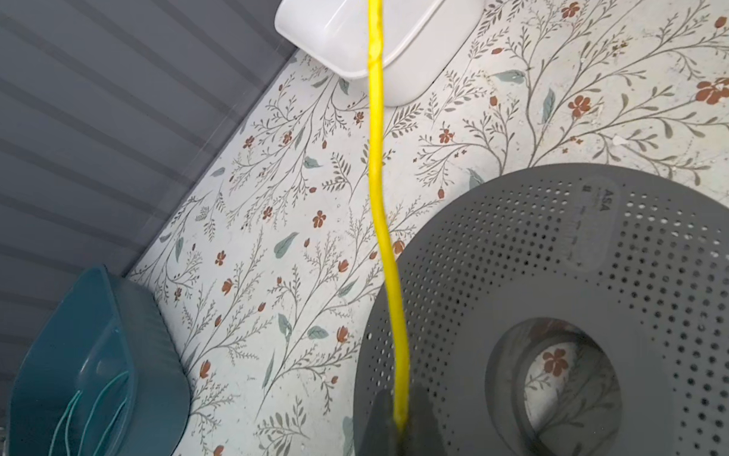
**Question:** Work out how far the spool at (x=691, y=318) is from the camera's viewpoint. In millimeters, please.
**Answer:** Around 145 mm.

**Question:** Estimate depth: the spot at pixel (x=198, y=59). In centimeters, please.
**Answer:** Estimated at 52.9 cm.

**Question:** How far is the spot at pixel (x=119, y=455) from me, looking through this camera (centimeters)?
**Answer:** I'd estimate 35.0 cm.

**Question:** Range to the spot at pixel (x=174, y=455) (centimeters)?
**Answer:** 39.8 cm.

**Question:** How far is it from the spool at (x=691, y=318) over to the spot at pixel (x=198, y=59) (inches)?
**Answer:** It comes to 22.3 in.

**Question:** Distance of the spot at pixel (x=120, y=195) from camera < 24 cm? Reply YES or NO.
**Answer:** NO

